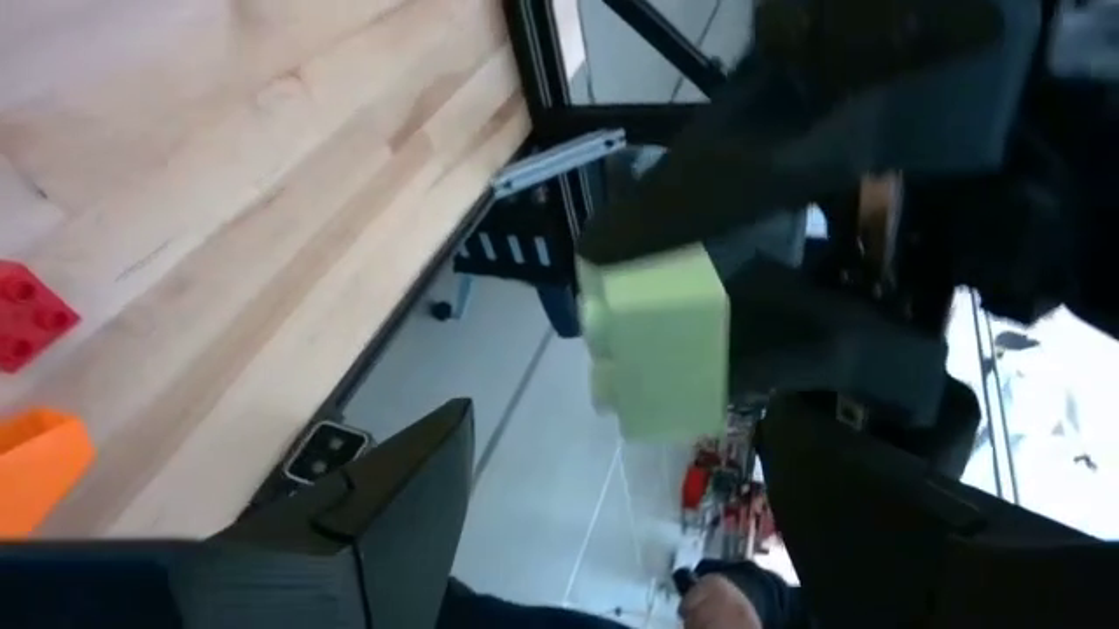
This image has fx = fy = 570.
Q1. Is the list [the red block at 37,315, the pale green block at 654,304] already sorted by image x from smallest to largest, with x growing rightward?
A1. yes

Q2. Does the orange block at 44,437 lie within pixel columns 0 to width / 2?
A2. yes

Q3. Which direction, right or left, in the image should the orange block at 44,437 be carried to place it onto the pale green block at 654,304?
A3. right

